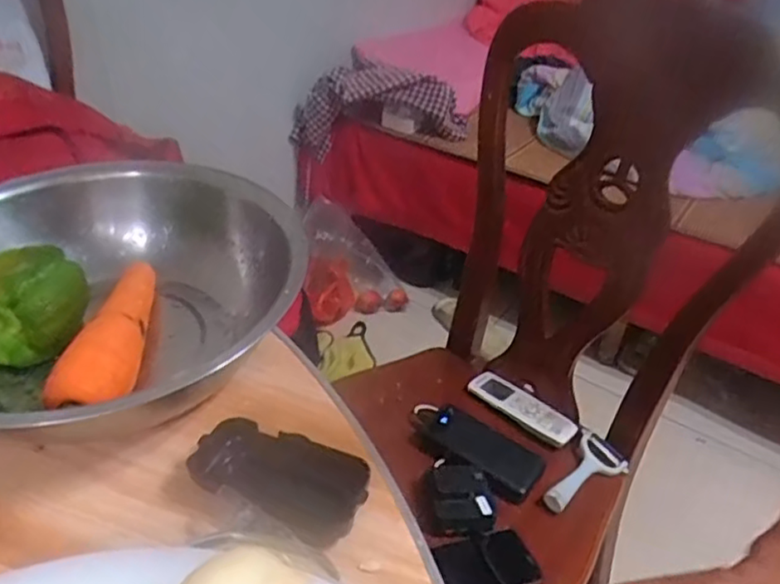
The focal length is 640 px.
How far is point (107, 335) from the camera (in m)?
0.47
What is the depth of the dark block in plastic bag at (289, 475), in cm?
40.5
